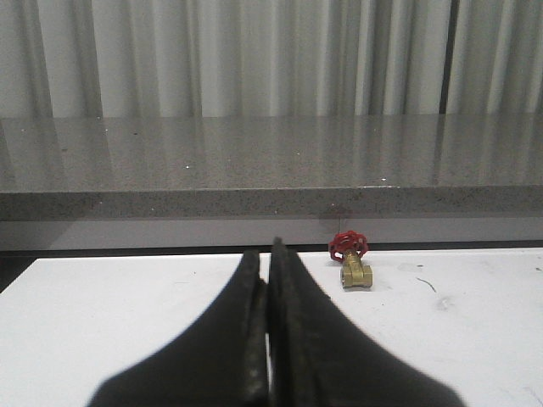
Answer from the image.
Query: I want the one farther from the camera, pixel (x=13, y=103) or pixel (x=388, y=221).
Result: It's pixel (x=13, y=103).
Query: I want to know how far pixel (x=363, y=70) is from the camera. Give it in m.
Result: It's about 1.123 m away.
Query: distance camera pixel (x=312, y=63)
Give it in m.
Result: Its depth is about 1.125 m.
